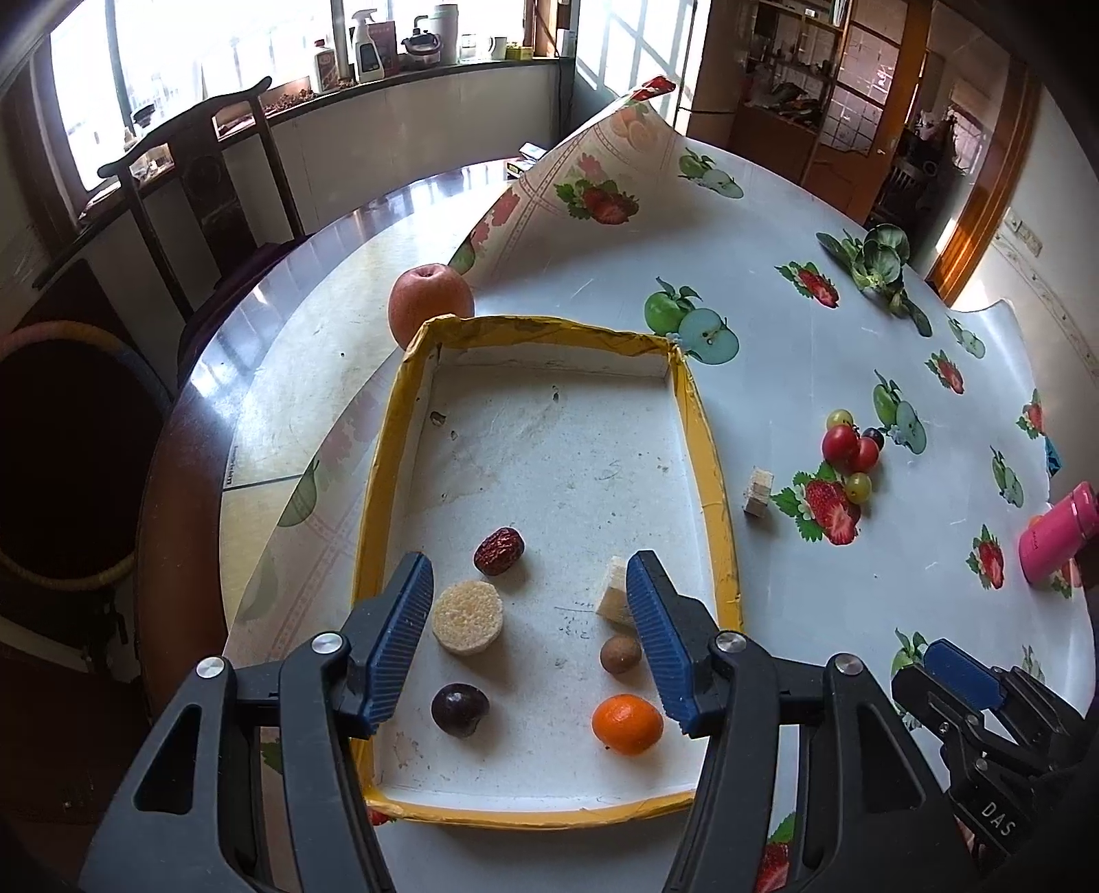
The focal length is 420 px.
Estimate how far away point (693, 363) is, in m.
0.333
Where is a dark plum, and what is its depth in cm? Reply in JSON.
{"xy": [460, 709], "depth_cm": 17.3}
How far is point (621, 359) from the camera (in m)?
0.306
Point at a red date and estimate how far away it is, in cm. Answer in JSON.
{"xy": [499, 549], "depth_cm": 22.4}
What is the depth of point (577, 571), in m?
0.237
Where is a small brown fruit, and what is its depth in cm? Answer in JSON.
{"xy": [621, 653], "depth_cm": 19.2}
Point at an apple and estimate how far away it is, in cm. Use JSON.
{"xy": [430, 302], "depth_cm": 28.6}
